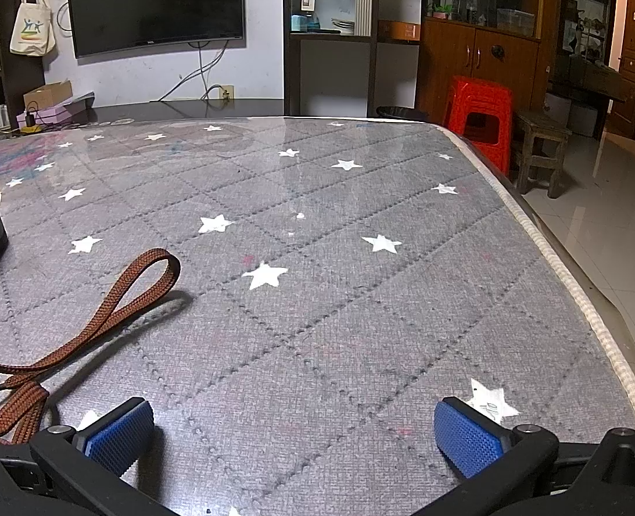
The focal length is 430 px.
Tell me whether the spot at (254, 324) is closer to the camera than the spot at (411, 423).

no

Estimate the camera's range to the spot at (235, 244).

9.9 inches

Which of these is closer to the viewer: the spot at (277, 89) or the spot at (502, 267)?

the spot at (502, 267)

